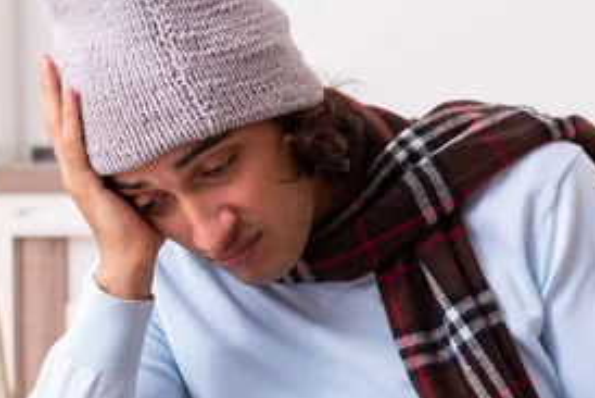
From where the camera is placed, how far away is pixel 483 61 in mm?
5247

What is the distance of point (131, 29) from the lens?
150 centimetres

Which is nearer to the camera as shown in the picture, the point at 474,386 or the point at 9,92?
the point at 474,386

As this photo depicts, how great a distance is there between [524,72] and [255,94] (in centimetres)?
377

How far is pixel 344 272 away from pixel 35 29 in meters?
3.81

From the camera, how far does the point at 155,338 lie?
5.71ft

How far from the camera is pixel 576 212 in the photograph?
1.61 metres

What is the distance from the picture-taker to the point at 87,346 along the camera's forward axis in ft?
5.28

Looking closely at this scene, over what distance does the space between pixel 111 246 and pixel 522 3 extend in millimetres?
3756

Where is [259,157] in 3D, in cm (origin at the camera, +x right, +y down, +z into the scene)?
(-3, -3, 156)

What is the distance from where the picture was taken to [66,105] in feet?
5.09

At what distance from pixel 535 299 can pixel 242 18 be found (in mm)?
351

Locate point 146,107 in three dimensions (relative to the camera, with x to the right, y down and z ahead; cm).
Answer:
(-12, -7, 150)

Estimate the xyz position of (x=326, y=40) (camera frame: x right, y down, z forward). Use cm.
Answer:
(8, -44, 527)

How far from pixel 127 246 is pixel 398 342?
0.25m

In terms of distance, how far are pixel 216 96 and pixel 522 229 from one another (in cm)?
30

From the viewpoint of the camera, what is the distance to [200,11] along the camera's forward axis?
1515 mm

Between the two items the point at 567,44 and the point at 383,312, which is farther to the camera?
the point at 567,44

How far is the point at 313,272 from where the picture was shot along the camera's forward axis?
165cm

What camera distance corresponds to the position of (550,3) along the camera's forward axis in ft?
17.2
